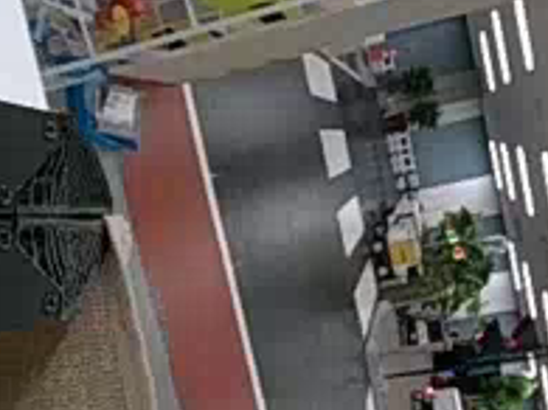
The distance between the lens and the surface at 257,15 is 1.43 metres.
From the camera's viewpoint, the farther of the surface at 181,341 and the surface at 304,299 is the surface at 304,299.
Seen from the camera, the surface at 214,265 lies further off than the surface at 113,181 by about 0.80 metres.
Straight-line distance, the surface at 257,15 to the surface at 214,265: 1.83 metres.
